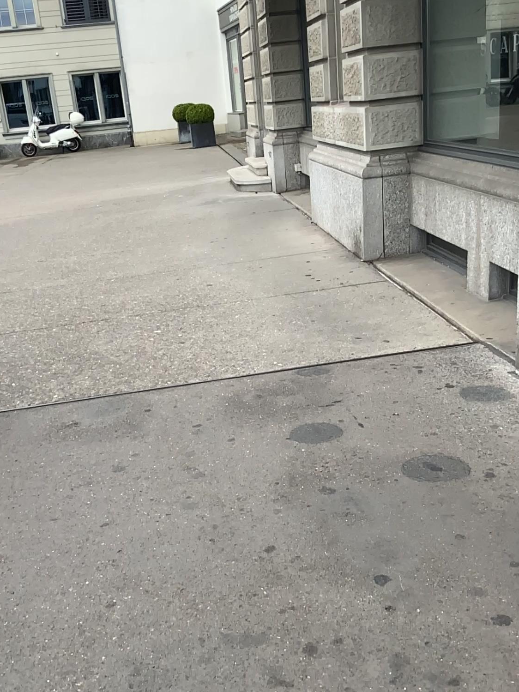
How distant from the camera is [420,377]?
10.0ft

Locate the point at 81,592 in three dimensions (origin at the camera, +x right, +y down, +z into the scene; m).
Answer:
(-0.44, 0.61, 1.80)

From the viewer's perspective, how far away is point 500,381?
116 inches

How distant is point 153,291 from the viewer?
4942 millimetres

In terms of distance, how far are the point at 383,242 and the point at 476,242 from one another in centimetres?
103

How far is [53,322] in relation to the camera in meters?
4.48

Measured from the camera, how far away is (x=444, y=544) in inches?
73.0

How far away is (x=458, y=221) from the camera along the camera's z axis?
172 inches

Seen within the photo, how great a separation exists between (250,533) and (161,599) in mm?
344

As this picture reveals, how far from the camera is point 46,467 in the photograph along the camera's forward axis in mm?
2560

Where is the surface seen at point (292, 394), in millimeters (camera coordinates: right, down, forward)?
(135, 200, 3012)

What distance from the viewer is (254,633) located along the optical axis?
1.59 metres

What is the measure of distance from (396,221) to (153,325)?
1865 millimetres

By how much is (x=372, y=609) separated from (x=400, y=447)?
87 cm

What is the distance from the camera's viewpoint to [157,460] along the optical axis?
253 cm

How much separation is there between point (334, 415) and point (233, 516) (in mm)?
777

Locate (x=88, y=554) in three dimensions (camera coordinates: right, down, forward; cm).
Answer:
(-46, 56, 197)

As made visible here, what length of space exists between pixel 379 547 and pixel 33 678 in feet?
2.85
